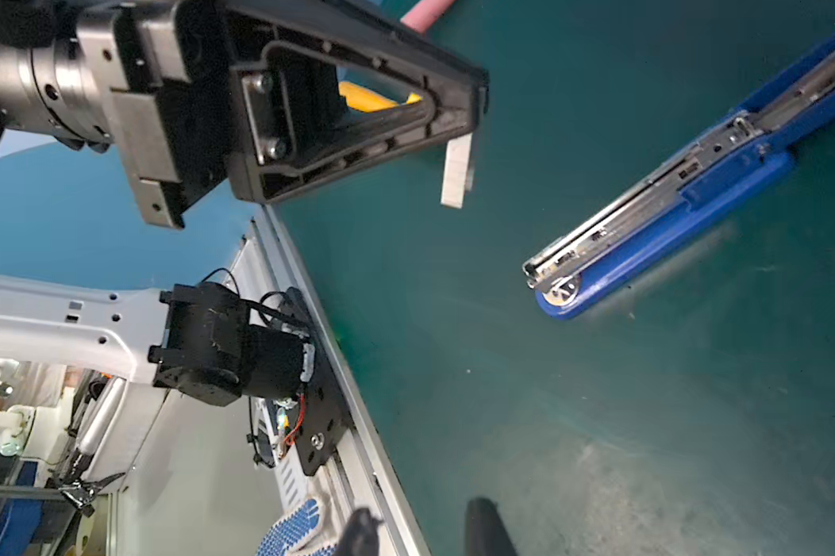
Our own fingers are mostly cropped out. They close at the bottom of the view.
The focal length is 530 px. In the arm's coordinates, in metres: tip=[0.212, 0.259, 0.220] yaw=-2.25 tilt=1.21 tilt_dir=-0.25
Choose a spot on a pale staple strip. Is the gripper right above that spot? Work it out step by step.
Pale staple strip: pixel (456, 171)
Going straight down, the gripper lands at: (791, 552)
Gap right in the picture ≈ -0.014 m
Gap up in the picture ≈ 0.100 m
Picture right, in the arm's axes = (cos(yaw), sin(yaw)) = (cos(-2.25), sin(-2.25)) = (-0.628, -0.778)
Picture up, in the arm's axes = (-sin(yaw), cos(yaw)) = (0.778, -0.628)
Move = gap right × picture right + gap up × picture up = -0.014 × (-0.628, -0.778) + 0.100 × (0.778, -0.628) = (0.087, -0.052) m
Target = tip + move = (0.212, 0.259) + (0.087, -0.052) = (0.299, 0.207) m
Length of the move = √(0.087² + (-0.052)²) = 0.101 m
Lined up (within 0.02 m)? 0.101 ≥ 0.02, so no
